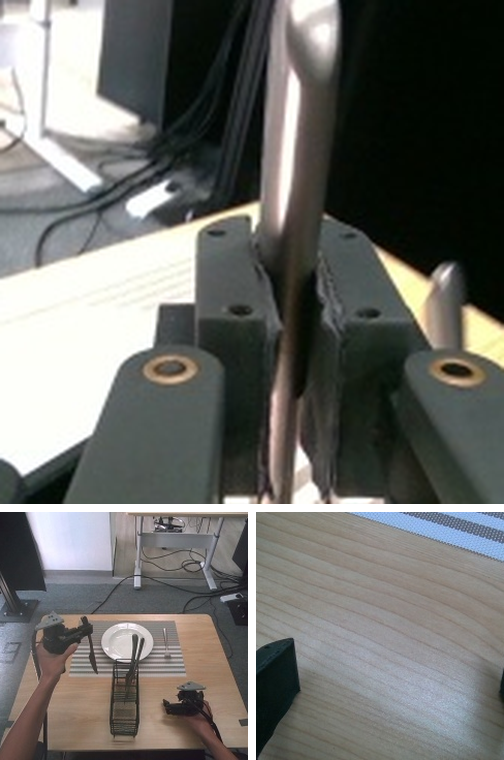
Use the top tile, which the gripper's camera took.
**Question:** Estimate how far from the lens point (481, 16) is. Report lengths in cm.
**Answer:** 122.2 cm

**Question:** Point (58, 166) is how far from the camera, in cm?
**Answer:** 205.7 cm

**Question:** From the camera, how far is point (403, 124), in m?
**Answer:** 1.411 m

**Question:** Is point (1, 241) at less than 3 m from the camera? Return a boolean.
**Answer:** true

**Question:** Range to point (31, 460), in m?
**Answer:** 0.377 m

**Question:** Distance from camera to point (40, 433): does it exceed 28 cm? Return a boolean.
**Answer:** true

